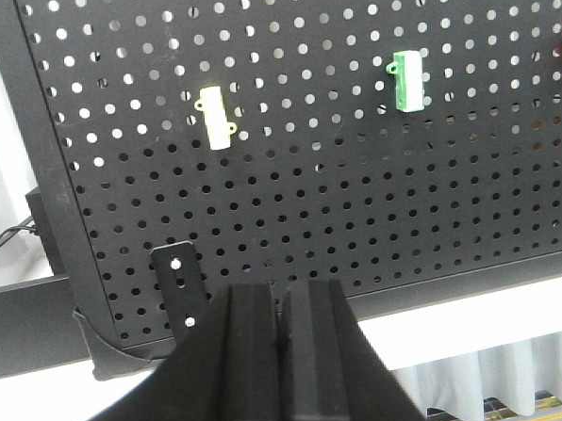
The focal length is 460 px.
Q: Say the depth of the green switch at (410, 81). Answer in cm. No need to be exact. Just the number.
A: 30
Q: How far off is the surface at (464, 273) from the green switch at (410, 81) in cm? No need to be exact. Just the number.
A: 16
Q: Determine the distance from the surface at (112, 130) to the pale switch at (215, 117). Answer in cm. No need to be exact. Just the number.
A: 7
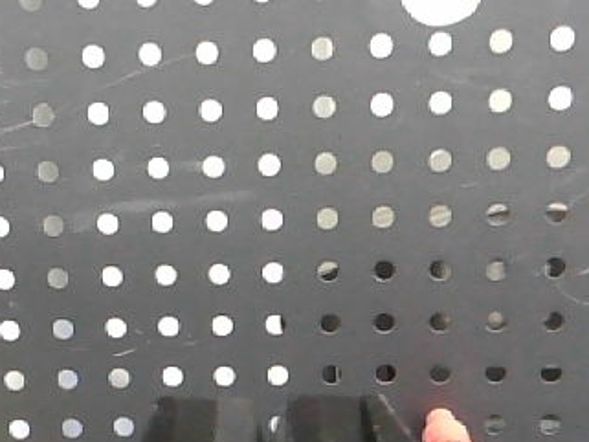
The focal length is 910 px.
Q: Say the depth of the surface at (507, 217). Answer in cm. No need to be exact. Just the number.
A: 27
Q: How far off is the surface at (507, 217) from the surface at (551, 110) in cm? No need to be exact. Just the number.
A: 3
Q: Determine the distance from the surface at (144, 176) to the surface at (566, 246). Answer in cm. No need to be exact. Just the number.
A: 13
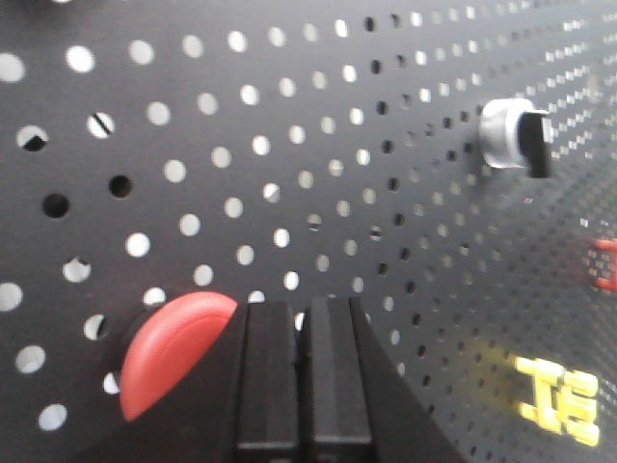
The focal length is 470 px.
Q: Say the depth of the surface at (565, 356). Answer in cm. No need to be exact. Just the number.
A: 36
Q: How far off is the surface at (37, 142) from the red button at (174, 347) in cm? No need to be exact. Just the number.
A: 7
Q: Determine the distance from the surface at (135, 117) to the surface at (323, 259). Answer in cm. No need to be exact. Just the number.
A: 9
